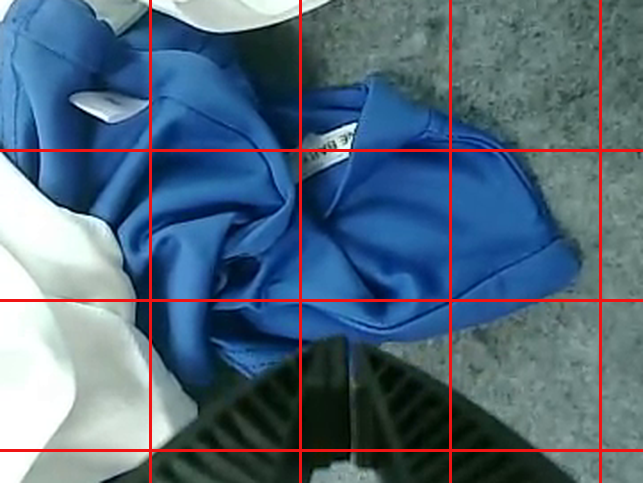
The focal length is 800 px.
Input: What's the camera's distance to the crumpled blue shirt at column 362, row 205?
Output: Around 24.1 cm.
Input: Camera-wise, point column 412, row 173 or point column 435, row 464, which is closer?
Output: Point column 435, row 464 is nearer.
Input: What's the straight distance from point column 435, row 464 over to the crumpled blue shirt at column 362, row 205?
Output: Around 14.5 cm.
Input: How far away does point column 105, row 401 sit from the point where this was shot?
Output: About 22.1 cm.
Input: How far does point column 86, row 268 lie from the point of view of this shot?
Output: Approximately 22.5 cm.
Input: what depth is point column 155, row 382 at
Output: 23.3 cm from the camera.
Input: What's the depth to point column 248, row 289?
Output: About 23.6 cm from the camera.
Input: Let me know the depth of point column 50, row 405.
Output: The depth is 20.9 cm.
